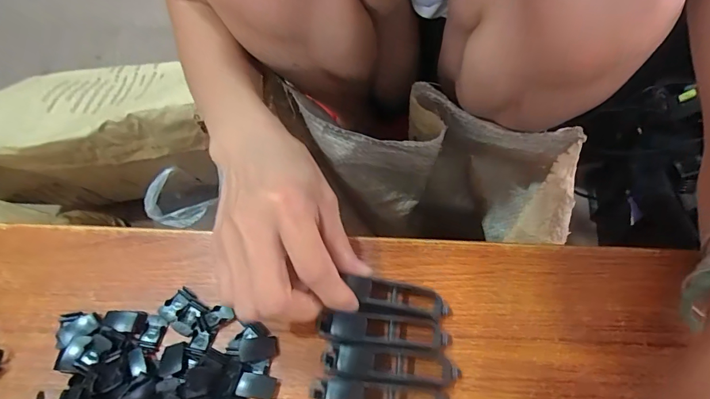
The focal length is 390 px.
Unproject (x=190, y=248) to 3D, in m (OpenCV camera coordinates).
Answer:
(-0.107, 0.033, 0.270)

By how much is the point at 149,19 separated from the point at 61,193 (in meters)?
1.00

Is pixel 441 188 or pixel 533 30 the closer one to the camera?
pixel 533 30

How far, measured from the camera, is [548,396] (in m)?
0.20

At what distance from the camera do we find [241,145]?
9.82 inches

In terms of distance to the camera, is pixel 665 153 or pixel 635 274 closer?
pixel 635 274

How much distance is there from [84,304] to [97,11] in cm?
166.1

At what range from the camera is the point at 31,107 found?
0.78 m

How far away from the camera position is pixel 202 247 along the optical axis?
27.0 centimetres

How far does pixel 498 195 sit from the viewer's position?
17.54 inches

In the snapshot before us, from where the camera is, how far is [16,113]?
0.76m

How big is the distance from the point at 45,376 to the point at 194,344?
3.24 inches

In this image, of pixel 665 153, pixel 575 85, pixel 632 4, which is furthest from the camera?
pixel 665 153

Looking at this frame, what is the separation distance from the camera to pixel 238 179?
0.23m

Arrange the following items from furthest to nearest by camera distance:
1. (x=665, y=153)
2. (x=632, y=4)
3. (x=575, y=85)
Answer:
(x=665, y=153)
(x=575, y=85)
(x=632, y=4)

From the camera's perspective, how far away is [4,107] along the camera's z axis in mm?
774

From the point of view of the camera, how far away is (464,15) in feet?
0.84

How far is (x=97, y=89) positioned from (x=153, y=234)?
0.71m

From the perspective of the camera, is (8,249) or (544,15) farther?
(8,249)

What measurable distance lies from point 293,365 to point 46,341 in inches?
5.75

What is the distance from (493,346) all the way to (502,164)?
262 mm

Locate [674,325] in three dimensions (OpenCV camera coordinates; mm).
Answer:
(195, 77, 215)

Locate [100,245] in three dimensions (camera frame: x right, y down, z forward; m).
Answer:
(-0.165, 0.031, 0.276)
